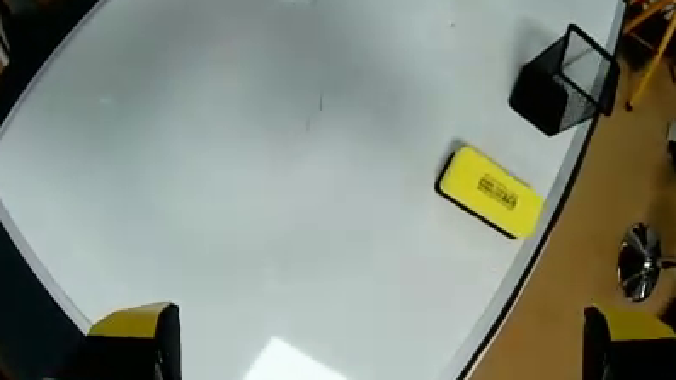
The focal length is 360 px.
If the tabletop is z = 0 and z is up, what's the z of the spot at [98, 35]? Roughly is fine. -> approx. 0 cm
